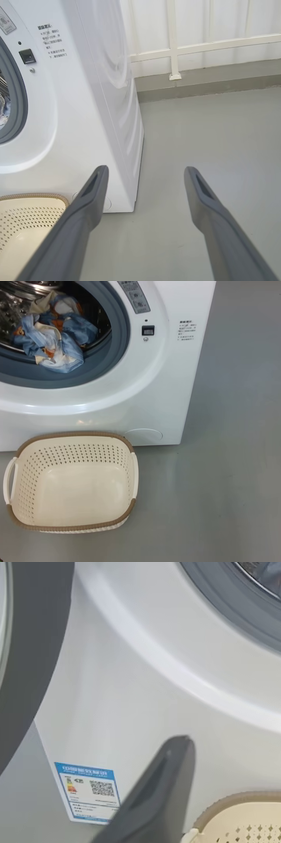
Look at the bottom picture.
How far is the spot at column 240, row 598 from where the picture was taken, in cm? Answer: 33.8 cm
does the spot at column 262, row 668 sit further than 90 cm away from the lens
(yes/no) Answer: no
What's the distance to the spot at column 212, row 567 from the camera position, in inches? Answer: 13.0 in
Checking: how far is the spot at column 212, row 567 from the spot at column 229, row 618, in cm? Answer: 4.5 cm
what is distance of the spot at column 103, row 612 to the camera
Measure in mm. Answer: 366 mm
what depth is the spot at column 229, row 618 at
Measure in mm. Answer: 351 mm
